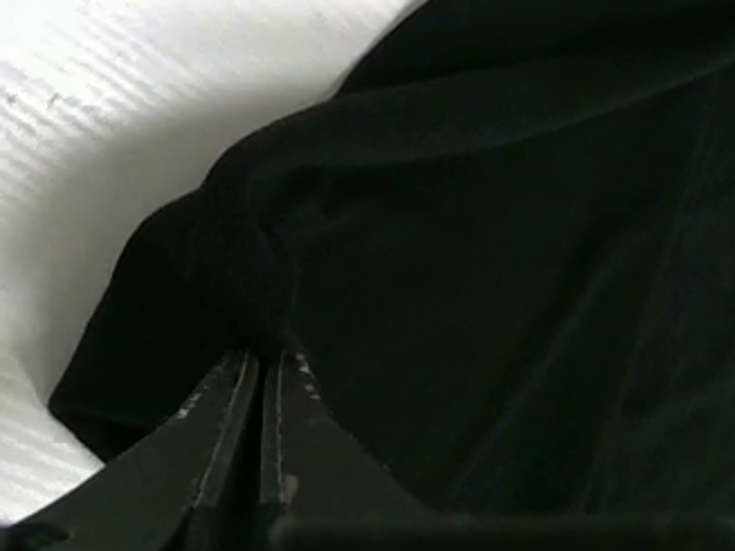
<question>What is the range offset of the point at column 563, row 25 behind the point at column 120, row 253 (inches)? No need to be exact. Spell it out.</question>
<answer>Three inches</answer>
<question>Could you estimate how far the point at column 432, row 181 is from the camera (inches)? No need to be exact. Spell it out.</question>
<answer>Nine inches</answer>
<question>Please determine whether the point at column 578, row 192 is closer to the camera than the point at column 162, row 507. Yes or no?</question>
<answer>No</answer>
<question>If I drew a straight line from the point at column 563, row 25 to the point at column 578, row 192, how long would it be (inches)? No need to be exact. Spell it out.</question>
<answer>Two inches</answer>
<question>Quick one: depth of the point at column 511, row 169 (inches)? No need to be exact. Spell it out.</question>
<answer>Ten inches</answer>
<question>Work out how far the point at column 79, row 288 is from the camera's viewpoint. I need it in inches. No need to be exact. Spell it out.</question>
<answer>Seven inches</answer>
